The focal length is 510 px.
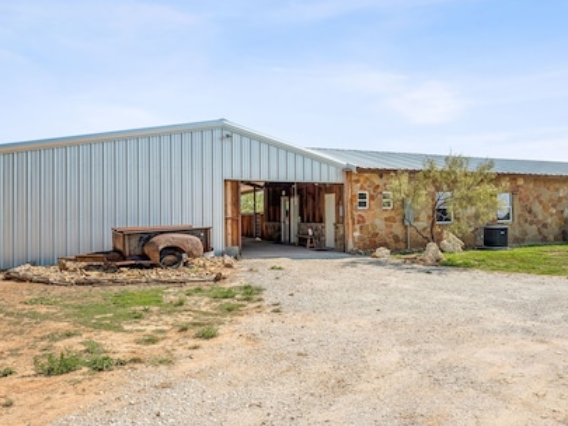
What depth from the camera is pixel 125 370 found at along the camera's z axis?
228 inches

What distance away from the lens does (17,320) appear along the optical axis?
27.7 feet

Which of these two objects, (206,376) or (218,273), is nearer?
(206,376)

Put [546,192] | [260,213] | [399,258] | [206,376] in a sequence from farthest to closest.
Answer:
1. [260,213]
2. [546,192]
3. [399,258]
4. [206,376]

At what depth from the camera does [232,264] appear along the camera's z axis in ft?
49.1

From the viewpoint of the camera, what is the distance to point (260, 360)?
20.0 ft

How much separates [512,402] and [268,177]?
1345cm

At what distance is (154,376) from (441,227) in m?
16.2

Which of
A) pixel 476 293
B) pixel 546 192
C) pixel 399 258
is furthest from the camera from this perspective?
pixel 546 192

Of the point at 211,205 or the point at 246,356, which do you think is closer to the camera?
the point at 246,356

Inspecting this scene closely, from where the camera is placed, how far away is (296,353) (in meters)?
6.36

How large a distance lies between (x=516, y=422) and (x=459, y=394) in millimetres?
710

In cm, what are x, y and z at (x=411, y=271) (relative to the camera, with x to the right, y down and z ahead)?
(358, 163, 1416)

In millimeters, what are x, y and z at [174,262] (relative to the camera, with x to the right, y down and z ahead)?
(-2948, 1358, 14193)

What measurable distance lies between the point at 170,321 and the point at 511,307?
5982 millimetres

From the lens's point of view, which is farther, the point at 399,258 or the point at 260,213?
the point at 260,213

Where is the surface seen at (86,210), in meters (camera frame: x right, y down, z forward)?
(-5.85, -0.05, 15.74)

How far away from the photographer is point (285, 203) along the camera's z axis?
82.2 ft

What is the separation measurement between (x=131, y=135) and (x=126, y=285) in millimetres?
5797

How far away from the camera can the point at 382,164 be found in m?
19.4

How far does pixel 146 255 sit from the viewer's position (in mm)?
13987

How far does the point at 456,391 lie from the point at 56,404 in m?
3.78

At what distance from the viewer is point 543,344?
6561 mm
